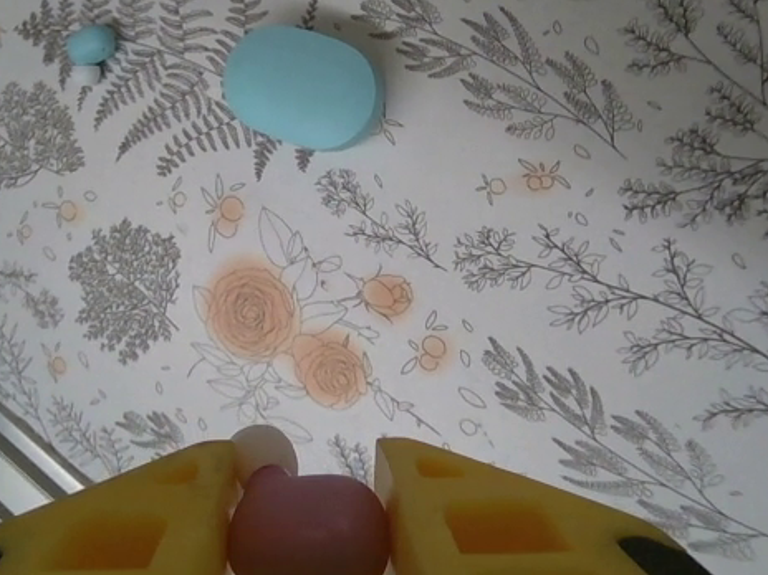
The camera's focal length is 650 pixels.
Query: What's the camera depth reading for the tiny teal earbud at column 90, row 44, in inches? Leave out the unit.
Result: 10.8
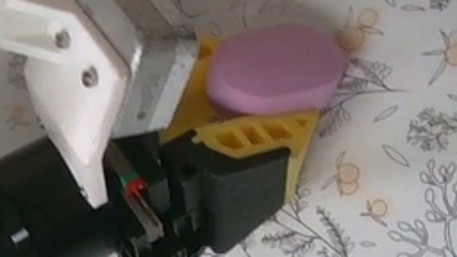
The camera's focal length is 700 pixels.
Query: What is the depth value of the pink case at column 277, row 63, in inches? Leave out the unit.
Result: 11.6
